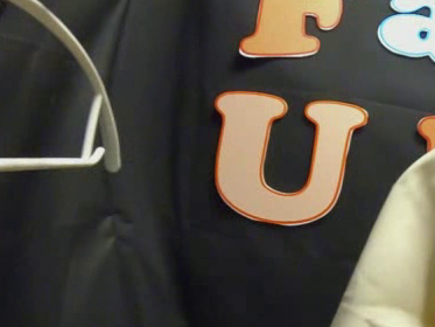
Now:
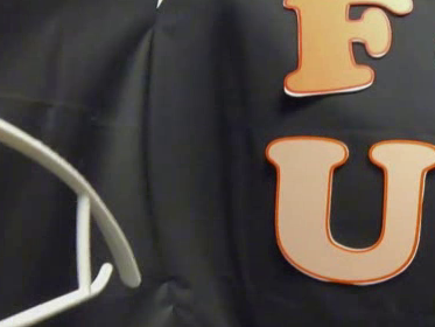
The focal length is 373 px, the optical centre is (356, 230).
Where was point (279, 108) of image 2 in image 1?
[232, 66]
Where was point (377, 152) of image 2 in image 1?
[312, 110]
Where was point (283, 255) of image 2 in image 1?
[220, 194]
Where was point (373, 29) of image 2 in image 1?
[327, 6]
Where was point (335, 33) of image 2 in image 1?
[292, 6]
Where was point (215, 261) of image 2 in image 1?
[158, 198]
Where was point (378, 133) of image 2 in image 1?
[315, 94]
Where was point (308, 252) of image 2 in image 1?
[242, 193]
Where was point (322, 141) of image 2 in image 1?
[265, 97]
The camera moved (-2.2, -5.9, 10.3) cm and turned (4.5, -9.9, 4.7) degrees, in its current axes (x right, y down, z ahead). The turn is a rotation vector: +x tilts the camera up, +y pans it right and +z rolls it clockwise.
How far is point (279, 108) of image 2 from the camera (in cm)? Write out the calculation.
Same point in image 1: (232, 66)
Lens distortion: too large to triangulate
Estimated depth ≈ 68.5 cm
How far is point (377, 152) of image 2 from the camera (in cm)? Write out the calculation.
Same point in image 1: (312, 110)
Lens distortion: too large to triangulate
Estimated depth ≈ 67.2 cm
